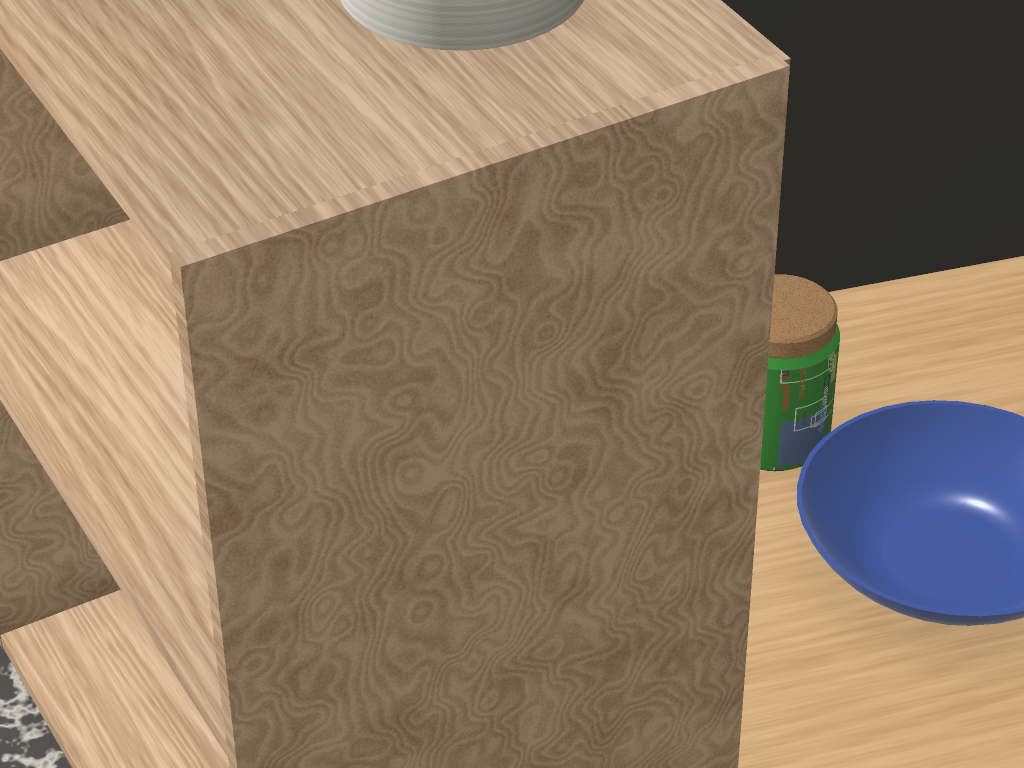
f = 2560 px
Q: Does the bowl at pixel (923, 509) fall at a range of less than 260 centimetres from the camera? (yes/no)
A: yes
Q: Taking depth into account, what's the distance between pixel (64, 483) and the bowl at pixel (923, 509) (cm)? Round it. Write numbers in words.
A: fifty-eight centimetres
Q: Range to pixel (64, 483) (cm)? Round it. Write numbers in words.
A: one hundred seventeen centimetres
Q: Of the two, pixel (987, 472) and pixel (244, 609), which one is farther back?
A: pixel (987, 472)
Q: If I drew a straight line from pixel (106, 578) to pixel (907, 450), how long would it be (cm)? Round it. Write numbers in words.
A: forty-eight centimetres
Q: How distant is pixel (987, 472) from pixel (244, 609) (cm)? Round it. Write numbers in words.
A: sixty-seven centimetres
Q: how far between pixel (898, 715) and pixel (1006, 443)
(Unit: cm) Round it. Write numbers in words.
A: twenty-one centimetres
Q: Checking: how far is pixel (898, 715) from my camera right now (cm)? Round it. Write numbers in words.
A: one hundred forty-one centimetres
